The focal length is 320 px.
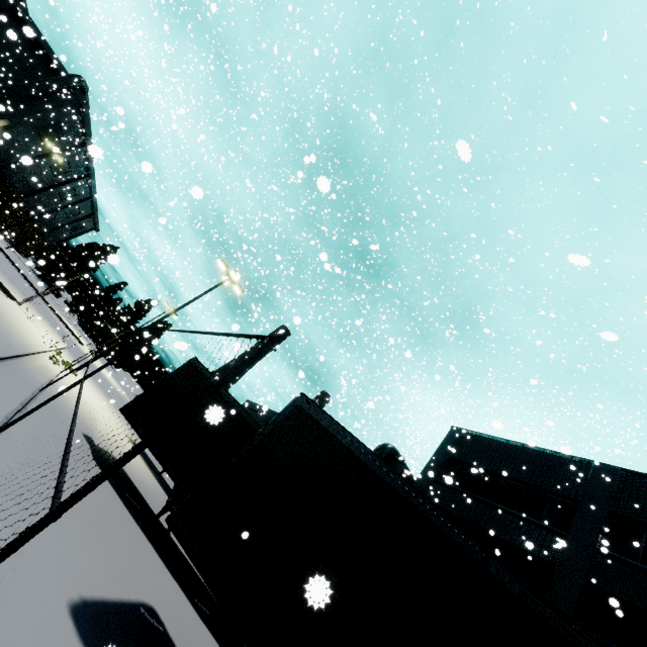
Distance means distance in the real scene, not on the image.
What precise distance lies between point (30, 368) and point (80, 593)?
8442 millimetres

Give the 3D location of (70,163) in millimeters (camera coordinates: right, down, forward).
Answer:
(-37697, -23852, 48156)

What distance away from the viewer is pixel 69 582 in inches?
176

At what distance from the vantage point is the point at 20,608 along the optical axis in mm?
3465

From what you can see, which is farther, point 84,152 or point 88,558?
point 84,152

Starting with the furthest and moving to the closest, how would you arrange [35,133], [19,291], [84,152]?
[84,152], [35,133], [19,291]

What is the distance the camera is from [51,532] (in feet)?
16.3

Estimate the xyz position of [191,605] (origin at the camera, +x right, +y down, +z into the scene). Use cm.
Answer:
(-326, 696, 800)

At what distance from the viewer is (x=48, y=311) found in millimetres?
29453

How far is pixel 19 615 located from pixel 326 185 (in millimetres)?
5326

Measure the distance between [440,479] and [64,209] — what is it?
7499 centimetres

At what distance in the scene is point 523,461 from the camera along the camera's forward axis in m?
18.1

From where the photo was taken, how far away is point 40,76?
3562cm

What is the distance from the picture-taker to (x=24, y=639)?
3.23m

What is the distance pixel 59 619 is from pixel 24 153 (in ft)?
185

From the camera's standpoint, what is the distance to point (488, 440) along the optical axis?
20469 mm

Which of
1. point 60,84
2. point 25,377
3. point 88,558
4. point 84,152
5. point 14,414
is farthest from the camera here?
point 84,152

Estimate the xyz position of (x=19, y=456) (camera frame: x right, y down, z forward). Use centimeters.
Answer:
(-516, 226, 550)

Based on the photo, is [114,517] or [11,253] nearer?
[114,517]

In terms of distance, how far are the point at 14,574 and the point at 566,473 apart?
68.6ft

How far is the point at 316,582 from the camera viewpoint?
2.01 meters

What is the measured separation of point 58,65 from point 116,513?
49.7 meters

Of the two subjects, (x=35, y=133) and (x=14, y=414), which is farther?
(x=35, y=133)
